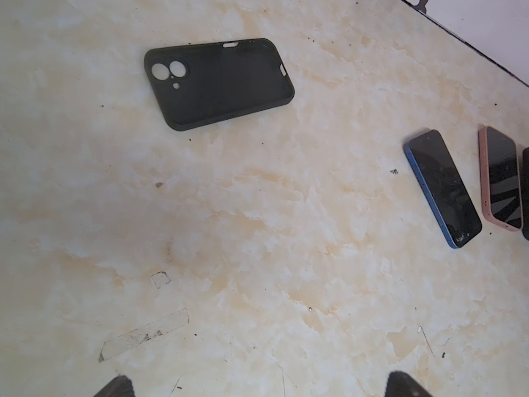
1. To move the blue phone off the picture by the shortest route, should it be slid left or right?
Right
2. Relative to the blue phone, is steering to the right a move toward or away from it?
Toward
